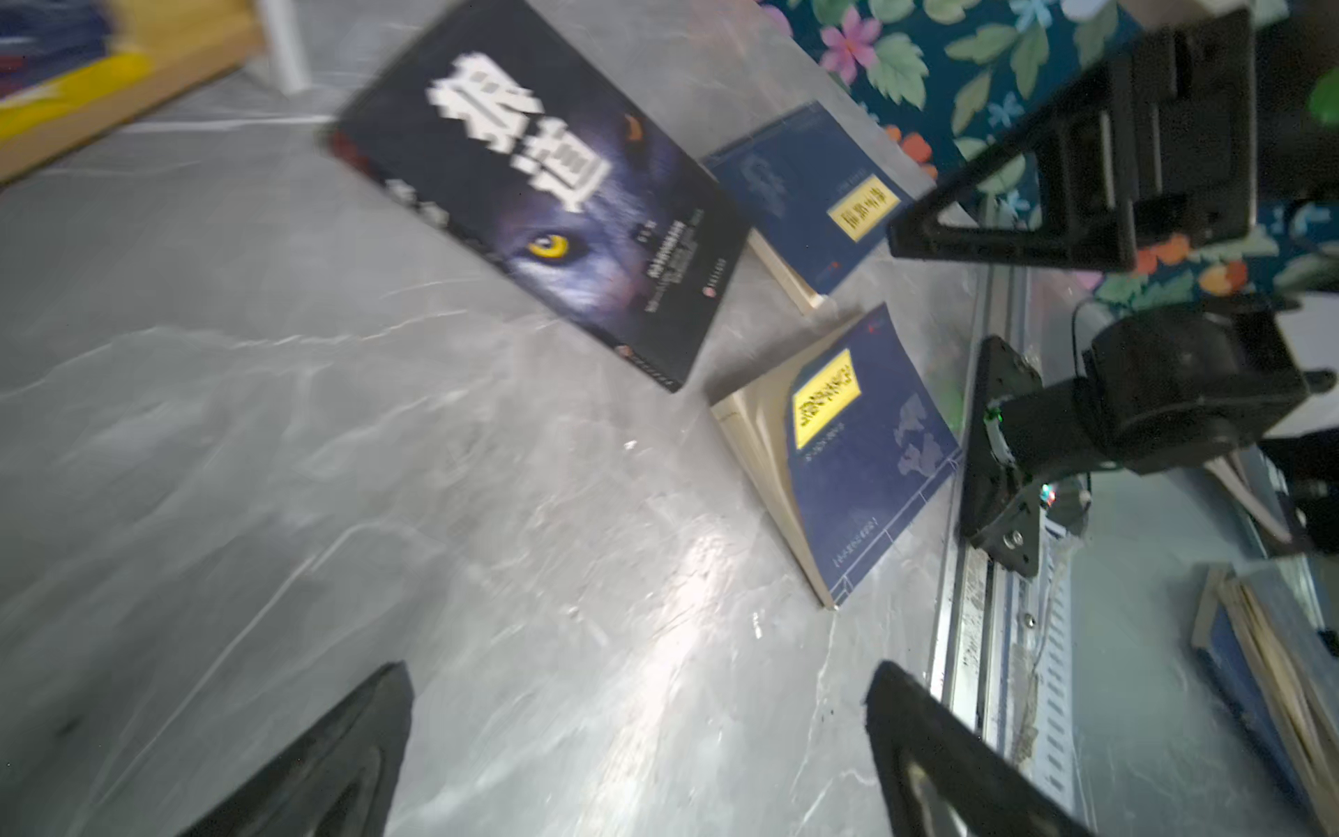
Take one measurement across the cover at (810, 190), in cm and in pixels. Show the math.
Physical size ≈ 12.6 cm
Endpoints: (755, 133), (869, 252)
Size in pixels = √((869 − 755)² + (252 − 133)²) = 165 px
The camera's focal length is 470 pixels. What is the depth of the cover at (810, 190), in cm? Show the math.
Distance = focal length × physical size / size in pixels = 470 × 12.6 / 165 = 35.9 cm
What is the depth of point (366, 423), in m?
0.203
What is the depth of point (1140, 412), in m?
0.291
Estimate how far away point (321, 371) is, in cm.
20.1
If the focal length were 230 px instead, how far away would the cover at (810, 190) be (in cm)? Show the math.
Distance = focal length × physical size / size in pixels = 230 × 12.6 / 165 = 17.6 cm
